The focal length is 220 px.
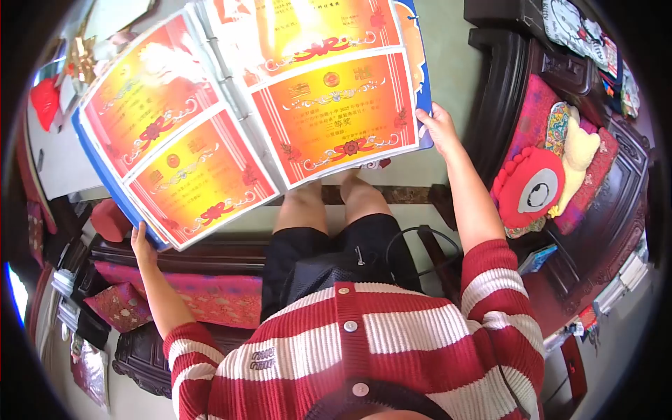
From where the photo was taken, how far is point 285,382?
15.4 cm

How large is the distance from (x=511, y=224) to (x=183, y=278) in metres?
1.431

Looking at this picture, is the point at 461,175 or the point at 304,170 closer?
the point at 461,175

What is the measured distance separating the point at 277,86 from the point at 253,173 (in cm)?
16.8

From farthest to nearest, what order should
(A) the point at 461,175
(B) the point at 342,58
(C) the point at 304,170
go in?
(C) the point at 304,170, (A) the point at 461,175, (B) the point at 342,58

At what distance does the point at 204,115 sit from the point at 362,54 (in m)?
0.284

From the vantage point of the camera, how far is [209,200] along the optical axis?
38.3 centimetres

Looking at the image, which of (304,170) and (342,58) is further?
(304,170)

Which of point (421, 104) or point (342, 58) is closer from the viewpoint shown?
point (342, 58)

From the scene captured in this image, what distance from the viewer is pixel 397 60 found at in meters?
0.306

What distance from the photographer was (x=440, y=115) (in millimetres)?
361

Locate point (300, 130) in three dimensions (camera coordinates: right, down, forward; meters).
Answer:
(-0.067, -0.155, 0.375)

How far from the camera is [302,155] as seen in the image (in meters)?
0.403

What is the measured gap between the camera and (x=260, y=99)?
0.318 meters

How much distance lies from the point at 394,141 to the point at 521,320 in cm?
38.7

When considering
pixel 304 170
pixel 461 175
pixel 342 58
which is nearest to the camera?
pixel 342 58

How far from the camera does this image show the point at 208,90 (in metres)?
0.261

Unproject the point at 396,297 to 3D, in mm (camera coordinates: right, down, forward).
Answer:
(71, 98, 231)

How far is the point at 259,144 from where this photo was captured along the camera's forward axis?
0.361m

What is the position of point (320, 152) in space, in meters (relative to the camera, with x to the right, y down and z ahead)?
(-0.032, -0.121, 0.410)

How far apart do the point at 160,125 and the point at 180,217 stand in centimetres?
20.6

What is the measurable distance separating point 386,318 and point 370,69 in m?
0.382

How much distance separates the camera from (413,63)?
0.308 metres
